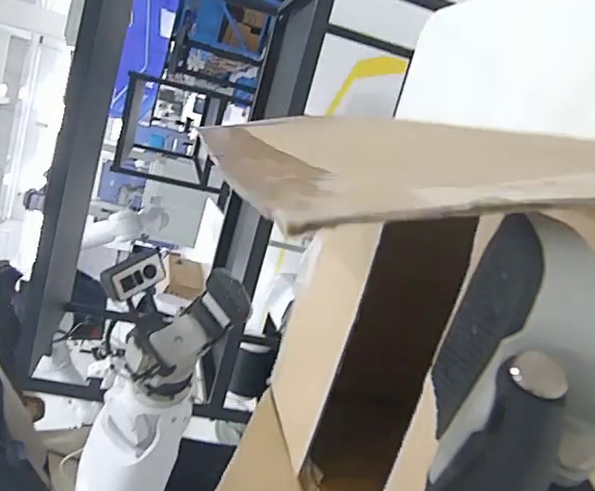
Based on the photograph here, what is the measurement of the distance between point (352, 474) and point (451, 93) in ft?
1.335

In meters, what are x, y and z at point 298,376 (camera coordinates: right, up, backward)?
(-0.002, -0.095, -0.376)

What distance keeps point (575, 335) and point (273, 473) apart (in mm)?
337

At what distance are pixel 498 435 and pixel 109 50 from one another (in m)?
0.866

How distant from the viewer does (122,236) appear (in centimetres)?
157.3

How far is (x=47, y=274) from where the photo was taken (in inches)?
29.26

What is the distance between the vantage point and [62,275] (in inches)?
34.54

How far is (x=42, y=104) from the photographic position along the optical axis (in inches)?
202.63

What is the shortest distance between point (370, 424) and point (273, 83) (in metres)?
0.770

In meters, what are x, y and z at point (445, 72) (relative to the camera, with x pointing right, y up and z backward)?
(0.172, 0.199, -0.580)

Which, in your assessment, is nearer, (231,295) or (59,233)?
(231,295)

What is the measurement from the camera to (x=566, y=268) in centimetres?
8.4

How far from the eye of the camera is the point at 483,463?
0.071m

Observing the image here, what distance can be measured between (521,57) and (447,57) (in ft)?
0.464

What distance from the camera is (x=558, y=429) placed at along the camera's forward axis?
0.074m

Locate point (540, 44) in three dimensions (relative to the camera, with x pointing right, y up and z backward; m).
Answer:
(0.214, 0.174, -0.435)

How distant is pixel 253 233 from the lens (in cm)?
84.6

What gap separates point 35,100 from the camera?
16.804 ft

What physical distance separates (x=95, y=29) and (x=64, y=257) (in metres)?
0.398
